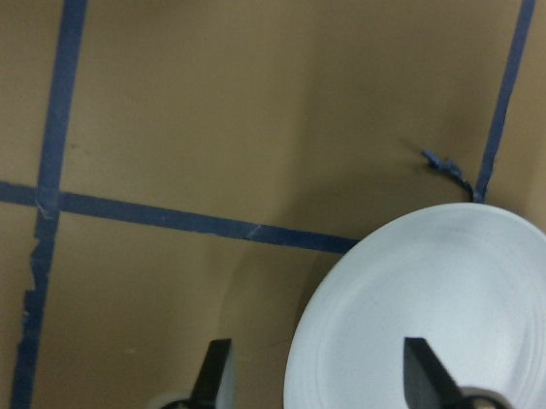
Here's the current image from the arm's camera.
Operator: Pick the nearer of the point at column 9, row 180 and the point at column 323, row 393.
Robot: point at column 9, row 180
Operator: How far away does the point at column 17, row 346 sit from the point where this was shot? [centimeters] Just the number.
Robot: 22.9
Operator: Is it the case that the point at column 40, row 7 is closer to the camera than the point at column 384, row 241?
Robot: yes
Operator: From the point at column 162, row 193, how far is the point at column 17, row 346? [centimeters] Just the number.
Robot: 10.5
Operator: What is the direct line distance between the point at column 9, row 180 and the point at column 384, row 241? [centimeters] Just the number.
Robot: 19.4
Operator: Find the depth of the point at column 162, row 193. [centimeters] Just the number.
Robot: 23.5
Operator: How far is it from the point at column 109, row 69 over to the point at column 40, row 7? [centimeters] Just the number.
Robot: 4.0
